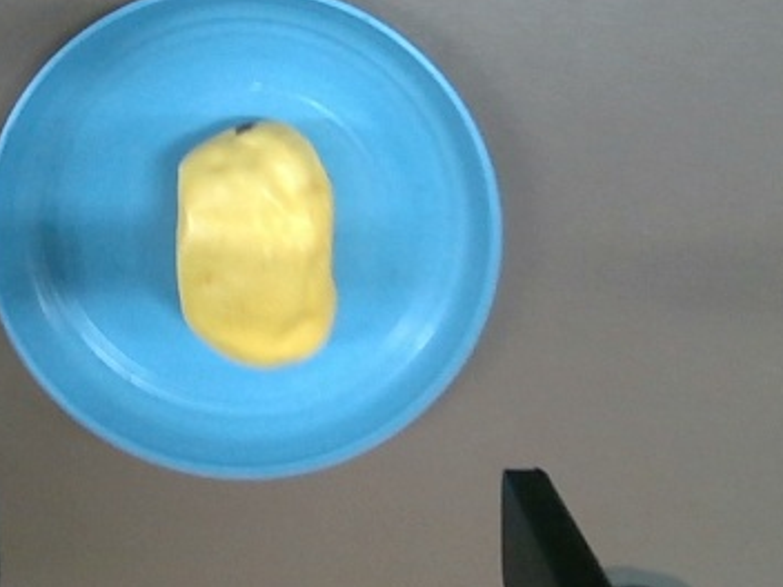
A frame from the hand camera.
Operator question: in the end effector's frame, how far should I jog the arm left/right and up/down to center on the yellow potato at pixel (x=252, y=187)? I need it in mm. left: 6 millimeters / up: 40 millimeters
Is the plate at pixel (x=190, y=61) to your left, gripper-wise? yes
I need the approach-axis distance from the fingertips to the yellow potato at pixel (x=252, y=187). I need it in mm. ~137 millimeters
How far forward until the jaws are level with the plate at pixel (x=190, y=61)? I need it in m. ~0.17 meters
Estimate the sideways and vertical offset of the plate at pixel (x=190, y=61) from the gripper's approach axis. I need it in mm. left: 31 millimeters / up: 83 millimeters
